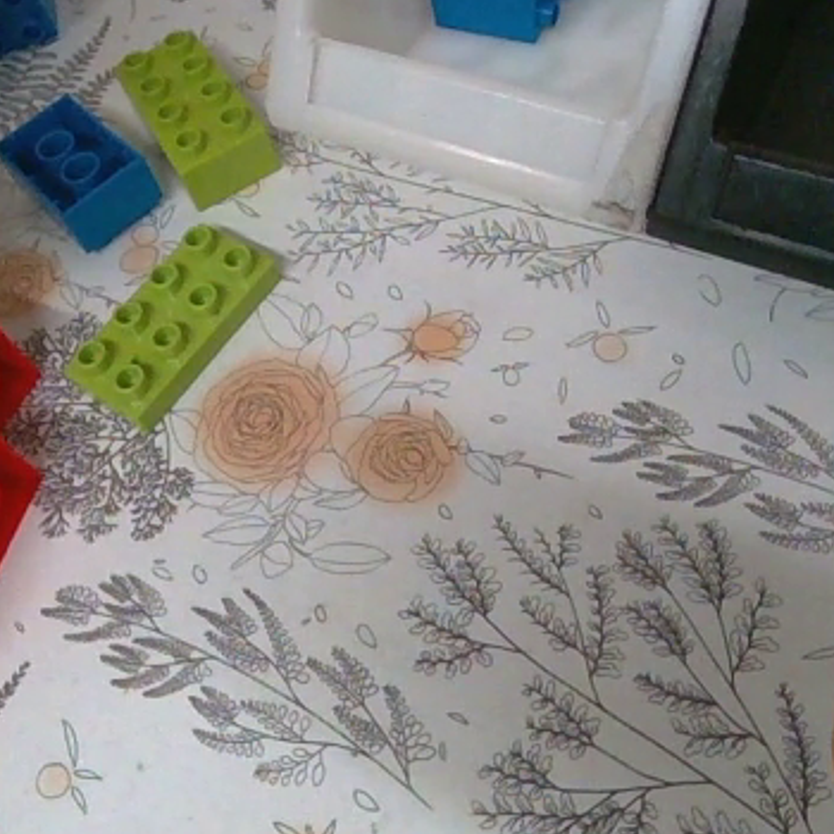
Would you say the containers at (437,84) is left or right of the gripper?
right

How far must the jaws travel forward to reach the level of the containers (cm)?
19.9

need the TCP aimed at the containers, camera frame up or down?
up

